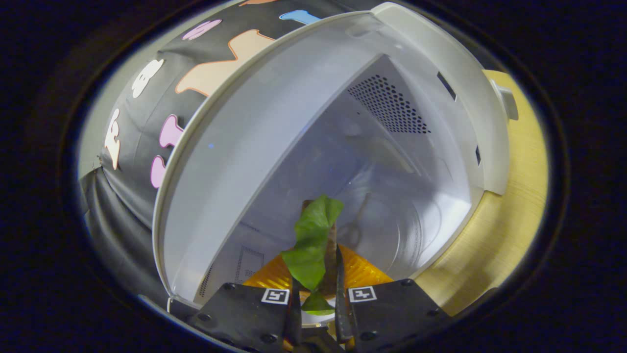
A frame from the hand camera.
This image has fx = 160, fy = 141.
closer: pixel (391, 261) or pixel (423, 262)	Pixel (423, 262).
pixel (394, 232) ↔ pixel (423, 262) distance	6.0 centimetres.
pixel (413, 89) distance from lens	6.3 centimetres.
depth of pixel (369, 242)	18.2 centimetres.
camera distance pixel (394, 232) minus pixel (267, 270)	8.0 centimetres.
